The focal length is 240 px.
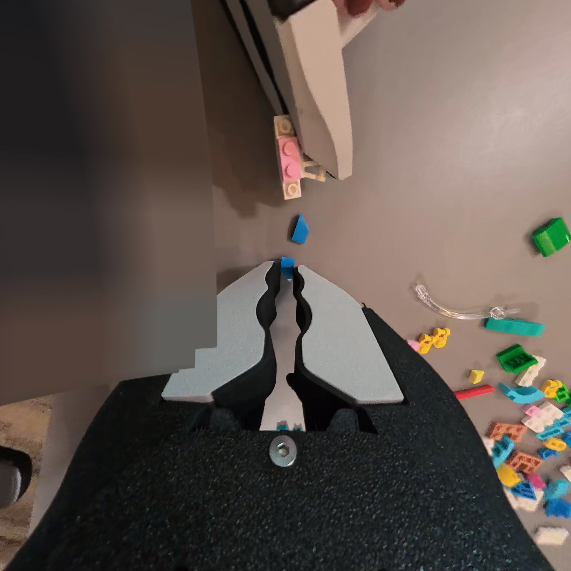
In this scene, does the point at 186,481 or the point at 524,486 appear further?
the point at 524,486

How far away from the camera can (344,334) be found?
0.082 meters

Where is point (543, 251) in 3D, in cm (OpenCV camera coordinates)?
(15.3, -2.0, 14.2)

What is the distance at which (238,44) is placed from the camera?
0.381 feet

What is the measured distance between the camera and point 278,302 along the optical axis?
0.157 m

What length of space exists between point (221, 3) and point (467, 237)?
175mm

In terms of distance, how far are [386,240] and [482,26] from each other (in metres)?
0.106

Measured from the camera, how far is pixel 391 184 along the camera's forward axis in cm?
13.5

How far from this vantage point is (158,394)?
64 mm

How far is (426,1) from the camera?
0.111 meters

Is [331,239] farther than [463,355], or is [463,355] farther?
[463,355]

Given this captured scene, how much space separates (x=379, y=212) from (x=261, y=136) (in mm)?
78

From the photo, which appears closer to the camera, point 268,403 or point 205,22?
point 205,22

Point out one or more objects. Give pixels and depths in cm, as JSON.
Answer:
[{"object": "grey table", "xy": [432, 123], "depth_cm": 12.6}, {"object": "green block", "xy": [551, 241], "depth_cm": 13.9}, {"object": "teal bar", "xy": [513, 327], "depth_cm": 15.6}, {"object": "assembly", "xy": [288, 157], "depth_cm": 10.0}]

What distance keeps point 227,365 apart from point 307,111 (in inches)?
3.40

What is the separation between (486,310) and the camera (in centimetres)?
15.9

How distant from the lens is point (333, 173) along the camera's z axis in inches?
4.05

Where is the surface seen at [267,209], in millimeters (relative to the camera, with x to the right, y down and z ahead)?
(-11, -44, 140)
